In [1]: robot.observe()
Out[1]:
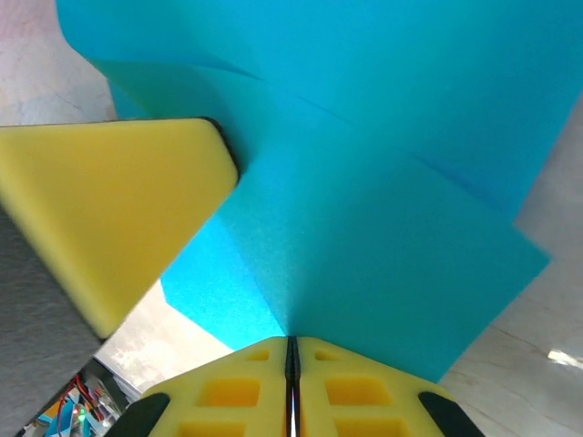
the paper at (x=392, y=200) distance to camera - 5.9 cm
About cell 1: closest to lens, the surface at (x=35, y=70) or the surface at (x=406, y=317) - the surface at (x=406, y=317)
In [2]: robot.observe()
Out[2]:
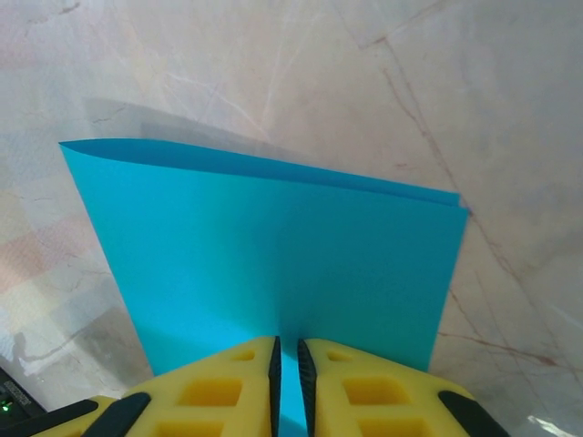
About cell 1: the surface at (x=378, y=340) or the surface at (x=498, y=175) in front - the surface at (x=498, y=175)
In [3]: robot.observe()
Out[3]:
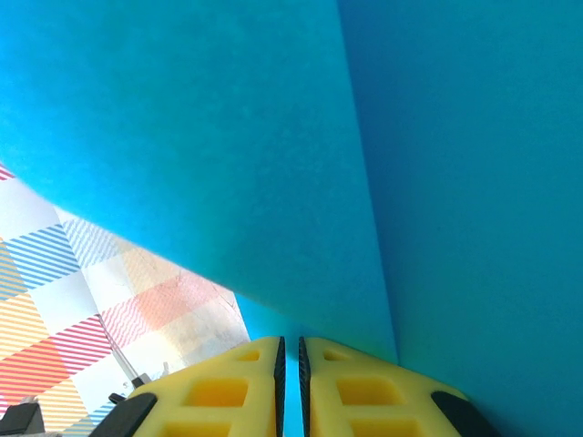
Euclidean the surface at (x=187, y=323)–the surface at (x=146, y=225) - 13.3 cm
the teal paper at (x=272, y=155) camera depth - 6.0 cm
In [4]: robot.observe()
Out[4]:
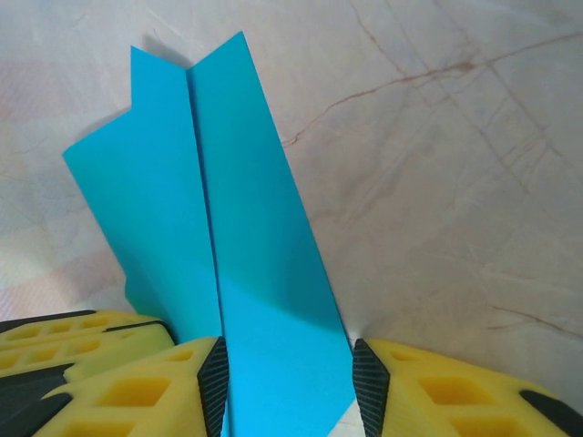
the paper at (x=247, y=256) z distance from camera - 10.4 cm
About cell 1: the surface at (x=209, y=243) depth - 10.0 cm
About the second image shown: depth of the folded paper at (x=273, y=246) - 7.9 cm
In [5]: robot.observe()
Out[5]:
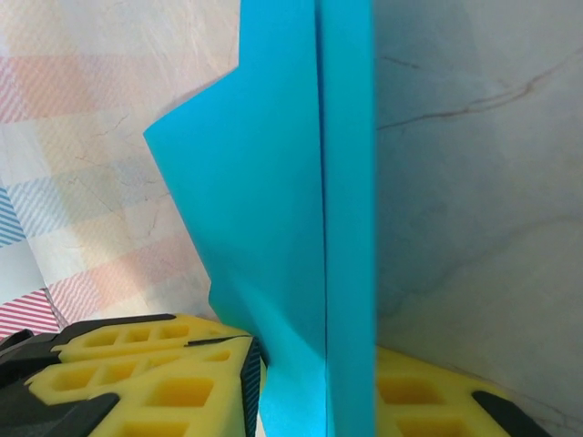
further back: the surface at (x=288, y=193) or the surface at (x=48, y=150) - the surface at (x=48, y=150)
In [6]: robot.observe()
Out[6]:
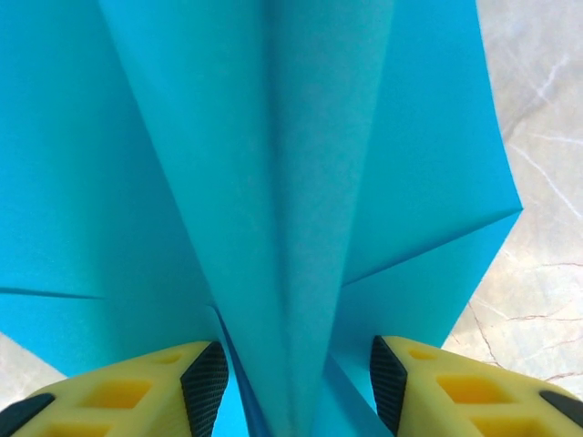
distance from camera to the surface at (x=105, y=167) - 7.3 cm
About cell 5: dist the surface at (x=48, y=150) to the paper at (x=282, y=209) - 22.7 cm
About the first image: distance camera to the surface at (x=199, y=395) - 6.4 cm
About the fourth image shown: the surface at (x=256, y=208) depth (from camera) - 9.5 cm
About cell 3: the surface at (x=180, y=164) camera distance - 6.1 cm
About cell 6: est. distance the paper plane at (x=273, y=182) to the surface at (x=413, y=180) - 3.1 cm
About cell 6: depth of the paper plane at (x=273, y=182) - 7.1 cm
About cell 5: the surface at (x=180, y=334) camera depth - 12.7 cm
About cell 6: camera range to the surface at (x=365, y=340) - 9.4 cm
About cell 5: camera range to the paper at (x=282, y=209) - 8.1 cm
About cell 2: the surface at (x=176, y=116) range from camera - 8.3 cm
